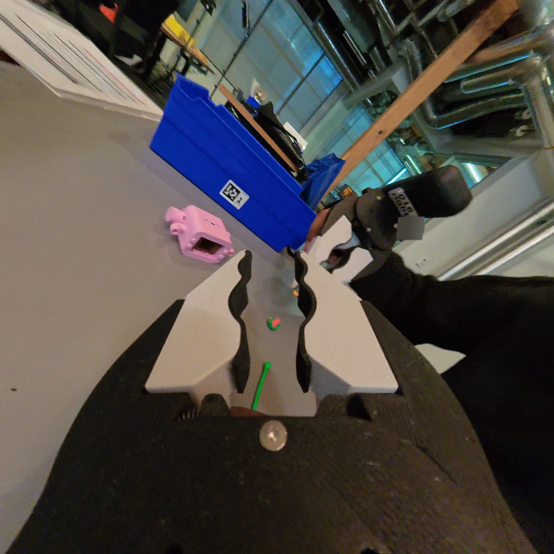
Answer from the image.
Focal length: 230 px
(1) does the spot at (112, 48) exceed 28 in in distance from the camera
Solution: yes
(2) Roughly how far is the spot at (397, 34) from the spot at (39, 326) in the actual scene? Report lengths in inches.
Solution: Roughly 191.5 in in a straight line.
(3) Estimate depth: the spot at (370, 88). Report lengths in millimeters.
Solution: Roughly 4198 mm from the viewpoint.
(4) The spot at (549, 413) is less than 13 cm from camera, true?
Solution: no
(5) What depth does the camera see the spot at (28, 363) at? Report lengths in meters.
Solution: 0.106 m or so.
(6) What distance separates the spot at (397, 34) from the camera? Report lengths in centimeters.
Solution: Estimated at 317.7 cm.
